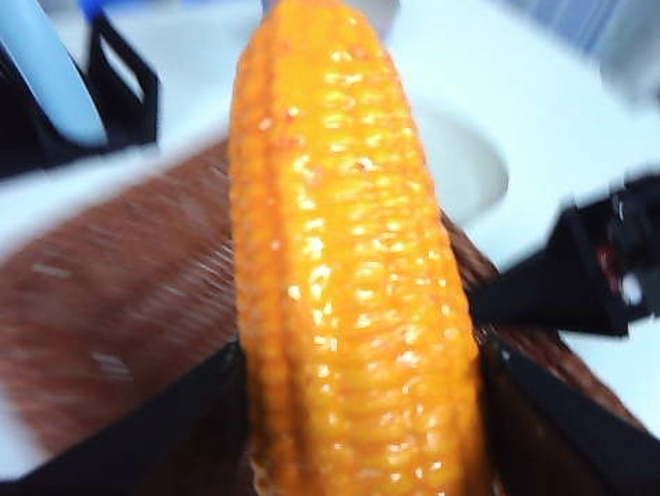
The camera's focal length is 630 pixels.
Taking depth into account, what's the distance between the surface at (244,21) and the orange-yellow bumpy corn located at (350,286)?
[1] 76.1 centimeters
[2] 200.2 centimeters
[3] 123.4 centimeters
[1] 76.1 centimeters
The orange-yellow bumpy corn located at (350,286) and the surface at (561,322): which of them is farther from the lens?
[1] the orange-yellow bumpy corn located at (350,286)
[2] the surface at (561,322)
[2] the surface at (561,322)
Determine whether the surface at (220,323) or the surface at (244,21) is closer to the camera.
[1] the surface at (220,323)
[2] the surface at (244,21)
[1] the surface at (220,323)
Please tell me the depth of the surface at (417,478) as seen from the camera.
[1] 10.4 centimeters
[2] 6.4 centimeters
[1] 10.4 centimeters
